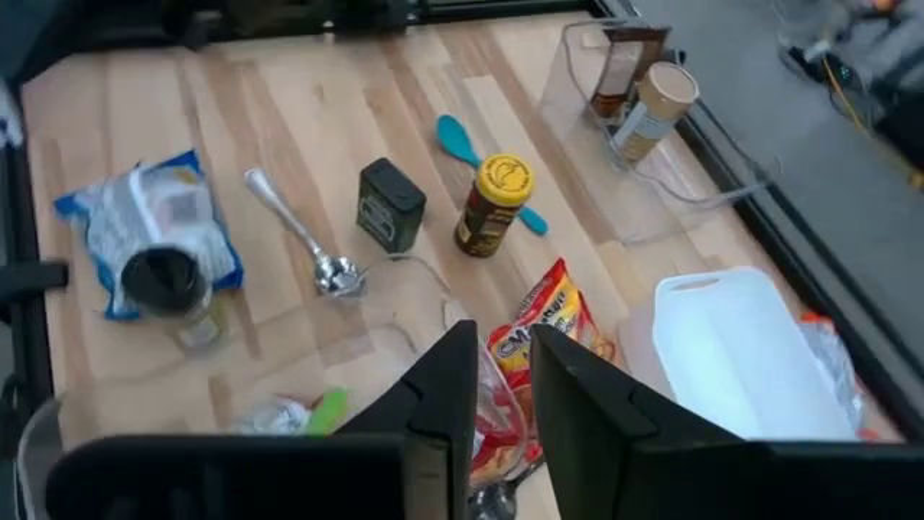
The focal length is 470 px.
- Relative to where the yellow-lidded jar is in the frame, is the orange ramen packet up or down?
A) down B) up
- A)
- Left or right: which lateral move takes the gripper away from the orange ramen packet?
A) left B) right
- A)
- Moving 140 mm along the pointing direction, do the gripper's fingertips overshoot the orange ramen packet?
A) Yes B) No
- B)
